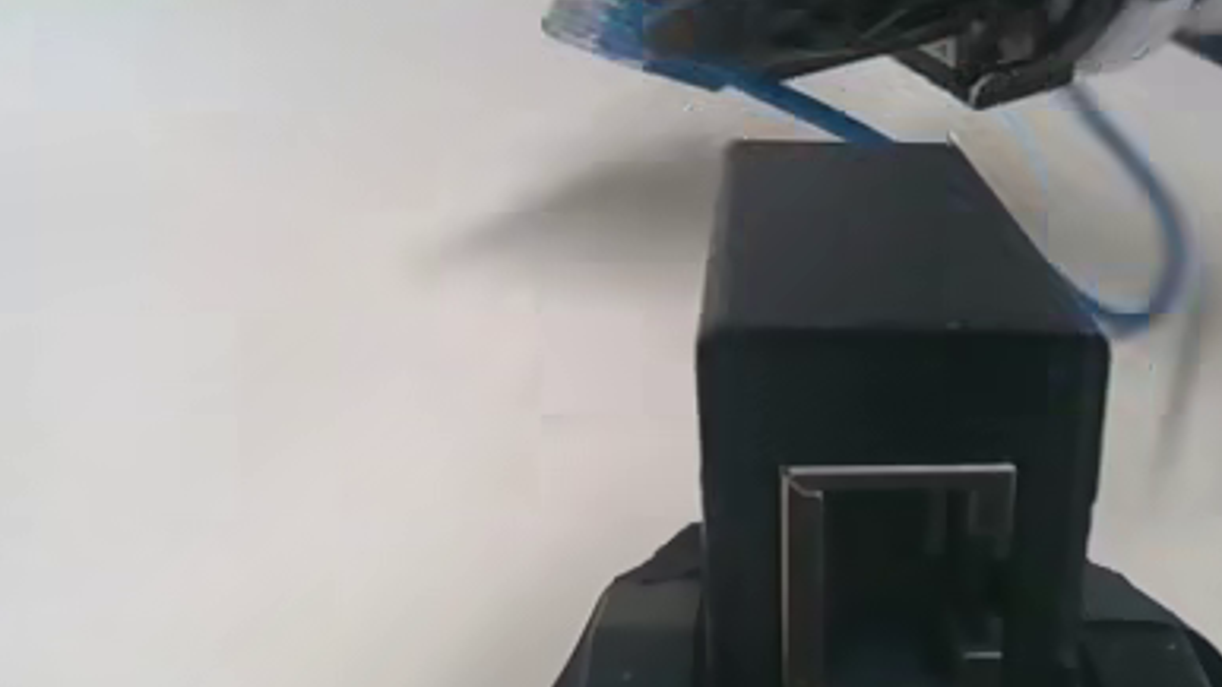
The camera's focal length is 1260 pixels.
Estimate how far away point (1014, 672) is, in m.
0.068
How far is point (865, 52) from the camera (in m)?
0.245
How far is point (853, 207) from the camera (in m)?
0.086
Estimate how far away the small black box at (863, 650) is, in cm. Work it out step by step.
True size ~ 1.9 cm
Opposite edges: (710, 650), (1068, 650)
Apparent size = 1068 - 710 = 358 px
Depth = focal length * true size / apparent size = 1260 * 1.9 / 358 = 6.7 cm
